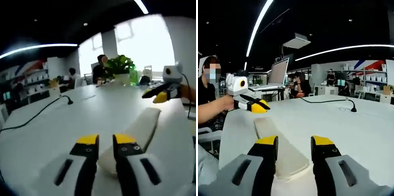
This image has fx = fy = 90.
* **further back: the white table at column 51, row 130 or the closed beige cutlery case at column 136, row 132:** The white table
* **sensor-to-pixel column 89, row 52 distance:** 11 feet
* **pixel column 113, row 38 camera distance:** 8 feet
* **pixel column 128, row 51 → the white table at column 51, row 130 length:** 9 feet
* **pixel column 93, row 61 depth value:** 12 feet
* **nearer item, pixel column 44, row 60 vs pixel column 174, row 85:** Pixel column 174, row 85
* **estimated 3D distance, pixel column 89, row 52 to the closed beige cutlery case at column 136, row 132:** 13 feet
* **proximity winner pixel column 151, row 69 vs pixel column 128, row 51:** Pixel column 151, row 69
